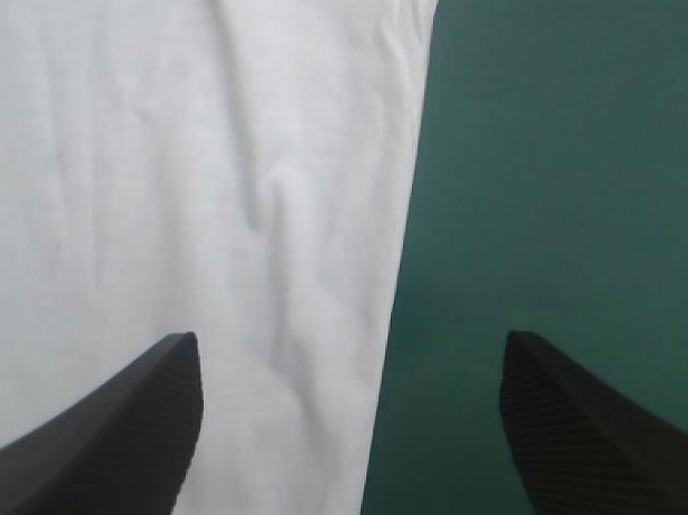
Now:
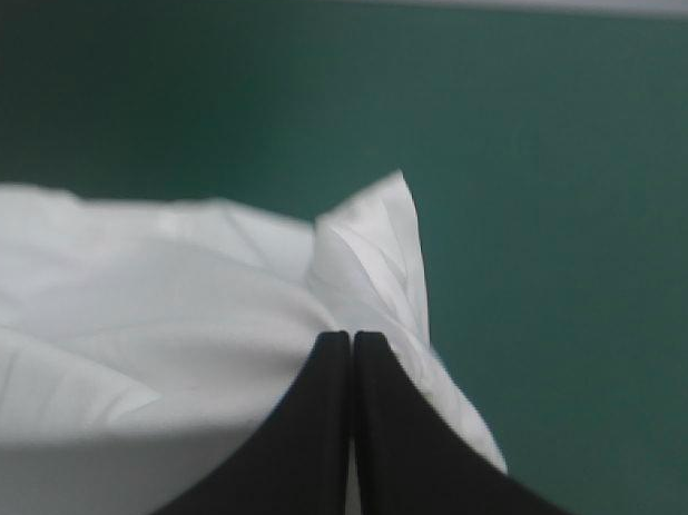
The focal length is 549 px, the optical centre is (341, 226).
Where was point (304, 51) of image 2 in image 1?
out of view
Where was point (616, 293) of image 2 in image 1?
out of view
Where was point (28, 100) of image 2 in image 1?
out of view
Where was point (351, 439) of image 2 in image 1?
on the gripper
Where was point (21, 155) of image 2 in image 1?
out of view
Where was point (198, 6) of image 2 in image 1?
out of view
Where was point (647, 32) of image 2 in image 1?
out of view
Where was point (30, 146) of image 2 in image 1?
out of view
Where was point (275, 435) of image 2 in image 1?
on the gripper
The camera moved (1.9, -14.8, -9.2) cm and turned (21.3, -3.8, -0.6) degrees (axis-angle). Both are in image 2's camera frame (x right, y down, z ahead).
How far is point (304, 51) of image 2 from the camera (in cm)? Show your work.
Match in image 1: out of view, so can't triangulate
Estimated depth ≈ 47.3 cm
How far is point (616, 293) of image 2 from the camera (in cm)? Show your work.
Match in image 1: out of view, so can't triangulate
Estimated depth ≈ 39.4 cm
